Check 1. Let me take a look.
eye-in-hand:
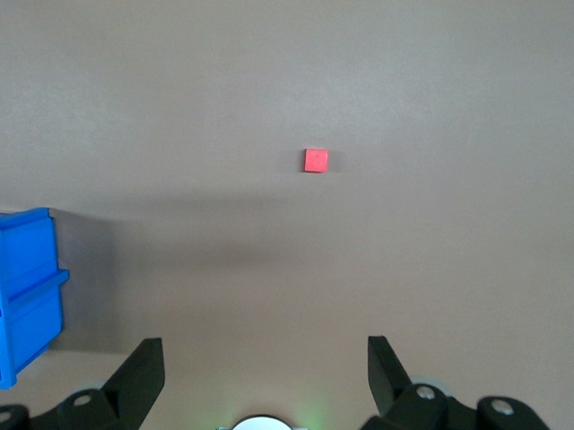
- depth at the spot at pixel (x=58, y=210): 24.0 inches.
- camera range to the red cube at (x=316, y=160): 22.0 inches.
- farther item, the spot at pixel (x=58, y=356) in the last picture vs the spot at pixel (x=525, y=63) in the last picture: The spot at pixel (x=58, y=356) in the last picture.
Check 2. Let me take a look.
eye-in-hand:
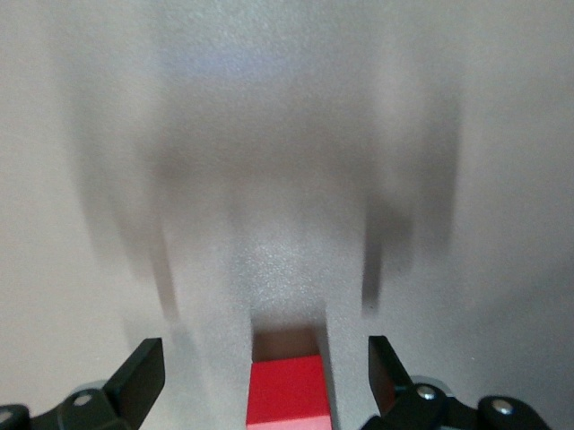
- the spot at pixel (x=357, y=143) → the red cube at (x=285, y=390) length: 4.3 inches.
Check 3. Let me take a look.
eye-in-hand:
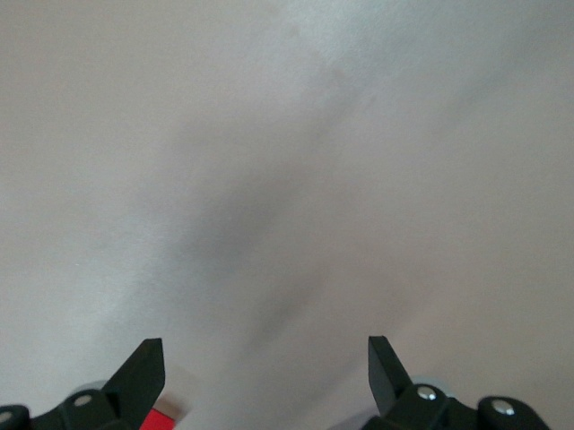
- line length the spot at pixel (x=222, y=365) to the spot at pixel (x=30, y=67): 12.5 inches.
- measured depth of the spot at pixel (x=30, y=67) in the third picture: 10.6 inches.
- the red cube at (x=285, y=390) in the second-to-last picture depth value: 5.9 inches.
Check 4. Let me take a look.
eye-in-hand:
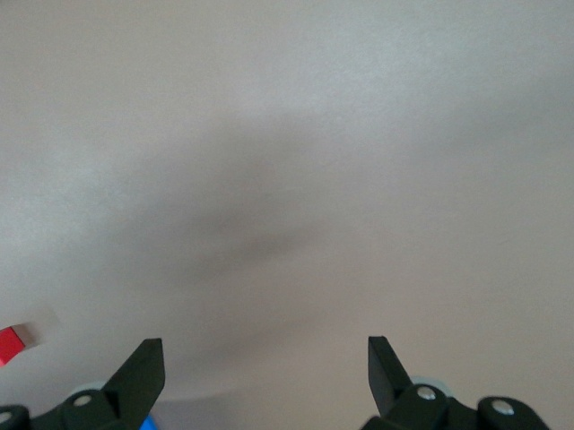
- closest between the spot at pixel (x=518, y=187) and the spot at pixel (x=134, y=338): The spot at pixel (x=518, y=187).
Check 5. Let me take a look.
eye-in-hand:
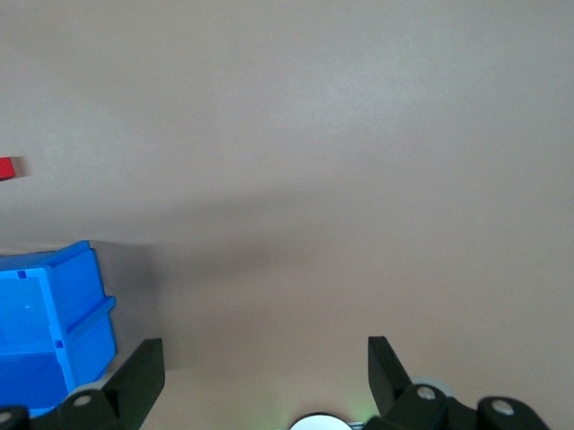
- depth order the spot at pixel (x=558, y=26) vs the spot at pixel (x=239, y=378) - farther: The spot at pixel (x=239, y=378).
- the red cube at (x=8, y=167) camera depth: 23.9 inches.
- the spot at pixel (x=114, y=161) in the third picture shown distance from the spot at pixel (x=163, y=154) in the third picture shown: 1.7 inches.
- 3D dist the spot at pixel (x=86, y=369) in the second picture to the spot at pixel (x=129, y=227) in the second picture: 3.3 inches.
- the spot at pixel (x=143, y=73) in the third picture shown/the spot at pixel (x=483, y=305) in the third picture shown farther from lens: The spot at pixel (x=483, y=305) in the third picture shown.
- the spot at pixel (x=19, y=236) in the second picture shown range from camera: 5.9 inches.
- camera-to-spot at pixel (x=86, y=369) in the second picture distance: 6.9 inches.
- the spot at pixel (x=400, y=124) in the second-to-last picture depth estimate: 14.9 inches.
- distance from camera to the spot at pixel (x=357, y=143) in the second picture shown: 5.4 inches.
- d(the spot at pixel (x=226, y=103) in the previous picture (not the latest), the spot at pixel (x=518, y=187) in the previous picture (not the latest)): 13.6 inches.
